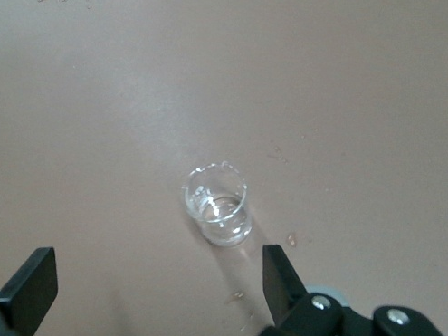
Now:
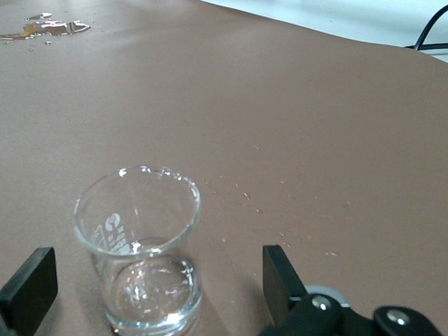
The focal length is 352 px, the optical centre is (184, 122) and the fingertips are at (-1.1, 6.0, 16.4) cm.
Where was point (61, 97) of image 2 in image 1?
[131, 64]
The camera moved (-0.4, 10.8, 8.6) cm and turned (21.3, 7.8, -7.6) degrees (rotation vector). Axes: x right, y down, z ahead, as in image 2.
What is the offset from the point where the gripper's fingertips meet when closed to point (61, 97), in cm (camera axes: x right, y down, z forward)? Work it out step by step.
Same point in image 1: (131, 64)
Lens distortion: small
Corrected for the turn = (131, 64) rotated by (-21.3, -7.8, 7.6) degrees = (79, 186)
Shift in y = 186 − 97 = 89 px
Pixels from centre = 186 − 122 = 64 px
Depth = (focal length × move down − pixels from centre × move ahead) ÷ shift = (352 × 10.8 − 64 × 8.6) ÷ 89 = (3801.6 − 550.4) ÷ 89 = 3251.2 ÷ 89 = 36.5 cm
Right of the camera = (x − centre x) × depth ÷ focal length = (61 − 184) × 36.5 ÷ 352 = -12.8 cm
Down from the camera = (y − centre y) × depth ÷ focal length = (97 − 122) × 36.5 ÷ 352 = -2.6 cm
Offset = (right, down, depth) − fingertips = (-12.8, -2.6, 36.5) − (-1.1, 6.0, 16.4) = (-11.7, -8.6, 20.1) cm
Would closing now pinch that exact spot? no
